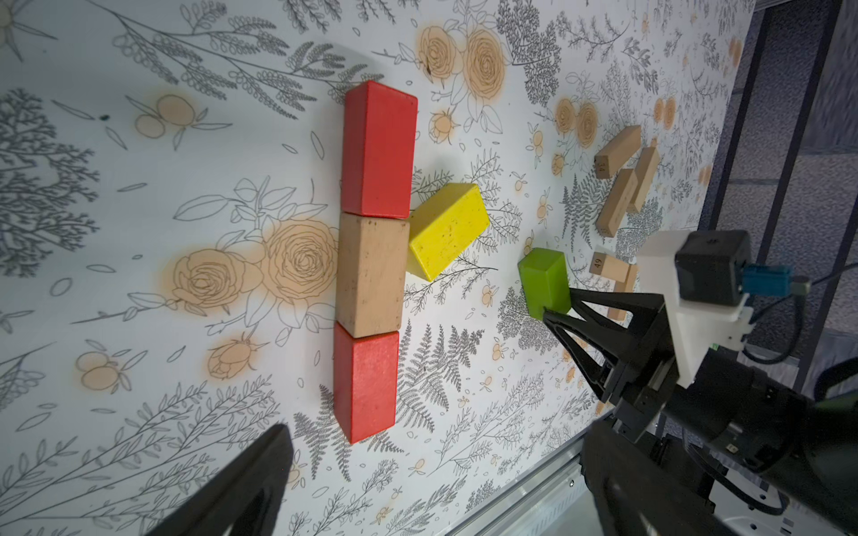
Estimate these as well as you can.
front-most of the yellow block at column 448, row 222, the tan block at column 373, row 239	tan block
the green block at column 540, row 266 width across (millimetres)	40
the tan block at column 373, row 239 major axis length (millimetres)	59
the tan block at column 373, row 239 width (real) (millimetres)	37
viewer distance to the green block at column 540, row 266 (millimetres)	264
